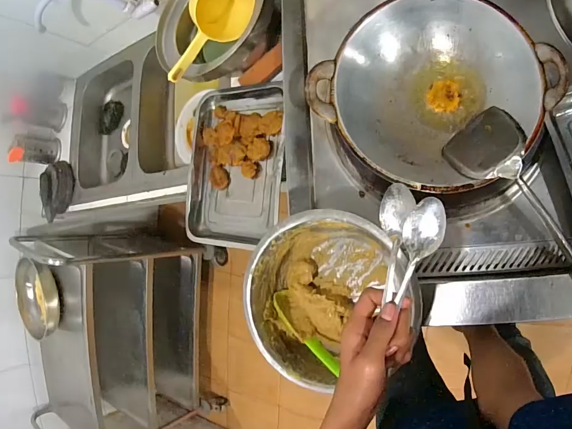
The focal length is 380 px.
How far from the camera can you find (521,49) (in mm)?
457

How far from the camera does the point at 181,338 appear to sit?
5.064 ft

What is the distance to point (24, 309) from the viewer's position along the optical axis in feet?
3.856

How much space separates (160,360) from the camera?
5.289 ft

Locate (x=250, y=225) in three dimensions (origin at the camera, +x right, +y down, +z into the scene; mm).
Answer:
(-79, 25, 853)

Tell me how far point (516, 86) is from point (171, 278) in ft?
4.880

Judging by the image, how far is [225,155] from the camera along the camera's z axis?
84.2 centimetres

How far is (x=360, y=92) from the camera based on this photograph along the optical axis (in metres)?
0.607

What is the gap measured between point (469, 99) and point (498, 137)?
96 millimetres

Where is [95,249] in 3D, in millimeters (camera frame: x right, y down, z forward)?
(-795, 145, 1441)

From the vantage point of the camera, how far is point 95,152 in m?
1.252

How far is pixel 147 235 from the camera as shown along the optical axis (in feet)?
5.398

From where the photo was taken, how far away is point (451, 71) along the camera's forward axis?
559 millimetres

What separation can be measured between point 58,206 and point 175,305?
65.5 cm

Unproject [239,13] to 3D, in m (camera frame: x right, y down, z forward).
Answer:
(-0.113, -0.449, 0.769)
